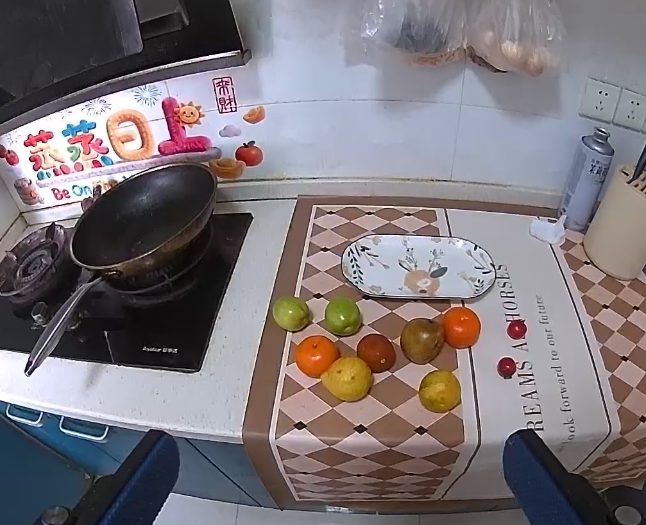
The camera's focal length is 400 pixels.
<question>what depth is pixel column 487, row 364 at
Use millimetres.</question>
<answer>Roughly 551 mm</answer>
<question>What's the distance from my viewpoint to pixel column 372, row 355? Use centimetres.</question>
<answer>Roughly 53.8 cm</answer>
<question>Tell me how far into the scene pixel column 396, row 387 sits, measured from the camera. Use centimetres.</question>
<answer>Roughly 53.8 cm</answer>
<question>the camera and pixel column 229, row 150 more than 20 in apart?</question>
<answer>Yes</answer>
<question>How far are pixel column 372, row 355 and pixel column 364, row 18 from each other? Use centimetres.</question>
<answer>Roughly 50.7 cm</answer>
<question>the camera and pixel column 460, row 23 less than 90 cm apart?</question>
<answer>Yes</answer>
